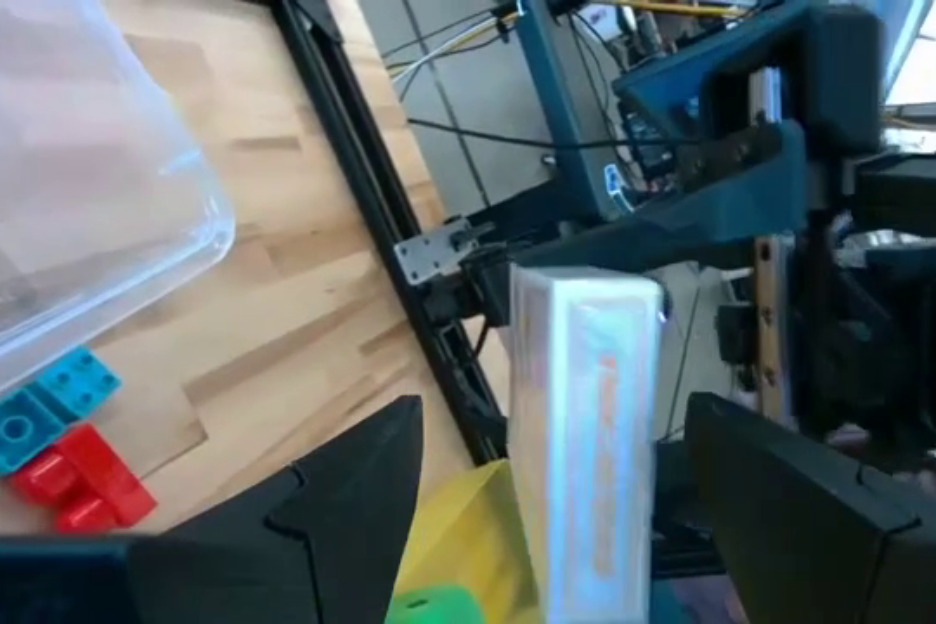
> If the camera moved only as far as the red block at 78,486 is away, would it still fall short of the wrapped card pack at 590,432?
no
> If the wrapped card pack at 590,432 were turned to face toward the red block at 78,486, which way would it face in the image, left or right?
left
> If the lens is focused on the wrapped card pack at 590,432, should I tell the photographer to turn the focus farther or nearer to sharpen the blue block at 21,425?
farther
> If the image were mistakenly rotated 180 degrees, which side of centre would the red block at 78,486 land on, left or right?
right
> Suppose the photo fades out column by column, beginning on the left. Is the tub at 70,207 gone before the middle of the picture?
yes
